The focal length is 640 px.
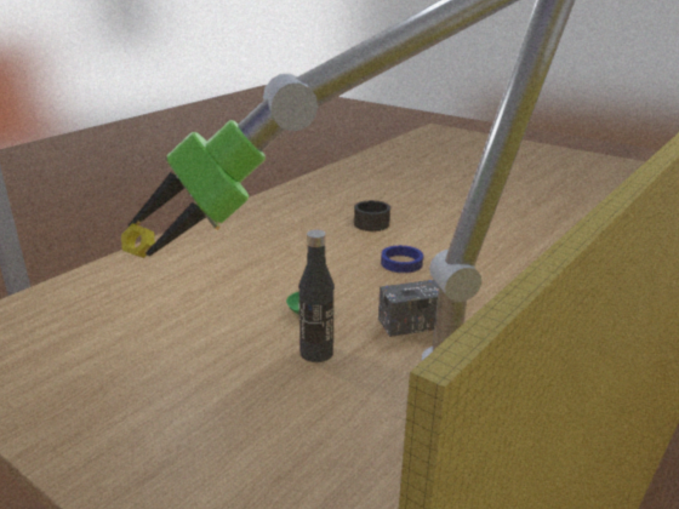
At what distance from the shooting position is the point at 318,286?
40.84 inches

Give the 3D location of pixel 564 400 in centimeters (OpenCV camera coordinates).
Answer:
(19.3, 12.6, 55.6)

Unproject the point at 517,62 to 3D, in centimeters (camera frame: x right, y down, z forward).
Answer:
(23.4, -25.3, 87.0)

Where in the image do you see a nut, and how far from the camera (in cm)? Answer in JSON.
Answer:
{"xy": [131, 236], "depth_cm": 84.6}

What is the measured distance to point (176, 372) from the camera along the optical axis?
41.93 inches

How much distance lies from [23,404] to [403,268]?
2.590ft

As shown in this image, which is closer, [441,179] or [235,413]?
[235,413]

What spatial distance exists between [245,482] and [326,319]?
316 millimetres

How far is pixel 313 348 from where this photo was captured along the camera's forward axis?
3.564 feet

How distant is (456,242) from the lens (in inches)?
37.79

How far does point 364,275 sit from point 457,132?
47.22 inches

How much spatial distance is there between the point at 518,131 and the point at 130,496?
71.4cm

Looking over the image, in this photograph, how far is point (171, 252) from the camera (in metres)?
1.481

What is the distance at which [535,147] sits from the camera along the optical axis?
225.2cm

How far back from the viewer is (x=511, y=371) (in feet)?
1.305

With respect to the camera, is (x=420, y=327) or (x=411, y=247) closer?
(x=420, y=327)

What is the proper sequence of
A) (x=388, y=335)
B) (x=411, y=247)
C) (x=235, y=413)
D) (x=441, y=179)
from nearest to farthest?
(x=235, y=413)
(x=388, y=335)
(x=411, y=247)
(x=441, y=179)

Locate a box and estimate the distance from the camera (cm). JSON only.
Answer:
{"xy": [408, 307], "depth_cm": 115.7}

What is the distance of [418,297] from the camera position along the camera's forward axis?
45.76 inches
